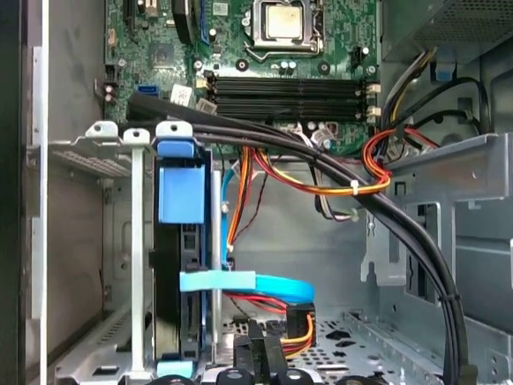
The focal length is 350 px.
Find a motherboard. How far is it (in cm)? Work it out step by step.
Location: (288, 63)
Opposite edges: (106, 75), (377, 75)
Span in pixels = 377 − 106 = 271 px
Physical span ≈ 24.1 cm
Distance = focal length × physical span ÷ span in pixels = 350 × 24.1 ÷ 271 = 31.1 cm
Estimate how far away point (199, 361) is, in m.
0.17
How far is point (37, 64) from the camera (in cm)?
15.2
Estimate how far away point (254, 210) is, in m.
0.33
